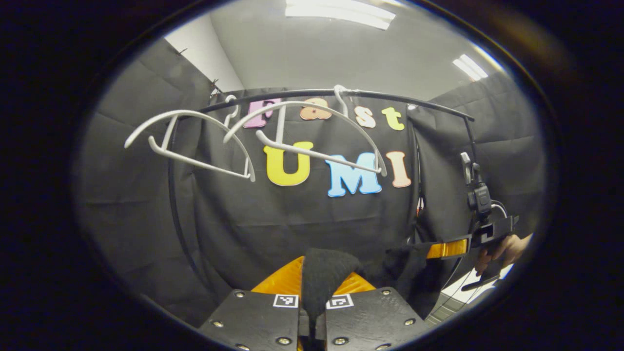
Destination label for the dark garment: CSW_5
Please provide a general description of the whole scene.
A wide-angle view shows white hangers suspended from a dark rail in front of black fabric, with colourful letters displayed behind them. In the foreground, a gripper with dark plates and orange parts holds a piece of dark fabric. Another gripper and part of a hand are visible at the right.

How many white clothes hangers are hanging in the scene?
There are two white clothes hangers.

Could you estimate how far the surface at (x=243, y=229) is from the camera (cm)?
79.4

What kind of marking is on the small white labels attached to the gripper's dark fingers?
Black-and-white square fiducial markers

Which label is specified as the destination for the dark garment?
The specified destination label is CSW_5.

